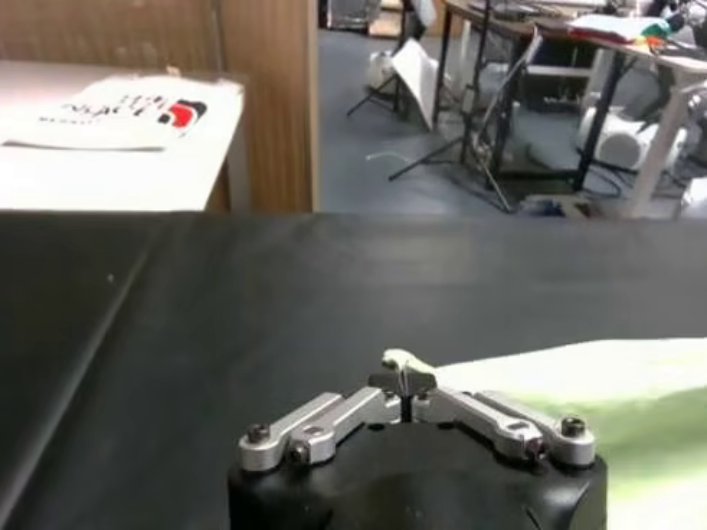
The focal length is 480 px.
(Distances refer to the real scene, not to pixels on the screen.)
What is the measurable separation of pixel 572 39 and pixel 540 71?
6.690ft

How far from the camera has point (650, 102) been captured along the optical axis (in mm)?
2753

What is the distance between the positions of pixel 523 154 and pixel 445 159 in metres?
0.546

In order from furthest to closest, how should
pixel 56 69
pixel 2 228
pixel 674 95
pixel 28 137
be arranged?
pixel 674 95 → pixel 56 69 → pixel 28 137 → pixel 2 228

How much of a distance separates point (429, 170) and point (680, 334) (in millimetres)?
2248

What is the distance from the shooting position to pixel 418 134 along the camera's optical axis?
3.002 m

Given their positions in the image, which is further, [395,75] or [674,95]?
[395,75]

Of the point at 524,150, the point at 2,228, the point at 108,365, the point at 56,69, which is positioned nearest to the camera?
the point at 108,365

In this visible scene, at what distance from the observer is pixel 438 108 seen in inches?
125.60

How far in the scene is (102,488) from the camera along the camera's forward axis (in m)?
0.261

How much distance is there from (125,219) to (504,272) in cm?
37.6

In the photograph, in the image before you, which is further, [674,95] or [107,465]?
[674,95]

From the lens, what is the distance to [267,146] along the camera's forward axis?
3.454ft

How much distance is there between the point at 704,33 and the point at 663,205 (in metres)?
0.871

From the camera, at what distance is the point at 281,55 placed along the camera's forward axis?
2.950 ft

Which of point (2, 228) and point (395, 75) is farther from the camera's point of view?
point (395, 75)

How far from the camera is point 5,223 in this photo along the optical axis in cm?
47.0

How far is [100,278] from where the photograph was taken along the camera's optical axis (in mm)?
407

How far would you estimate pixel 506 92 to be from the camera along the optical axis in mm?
2078

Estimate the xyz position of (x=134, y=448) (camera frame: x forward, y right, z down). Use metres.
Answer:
(0.281, -0.127, 0.107)

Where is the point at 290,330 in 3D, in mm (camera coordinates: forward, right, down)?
(367, -48, 50)

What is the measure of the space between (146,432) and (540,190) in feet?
7.974

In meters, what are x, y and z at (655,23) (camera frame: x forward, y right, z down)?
(1.550, 1.038, -0.827)
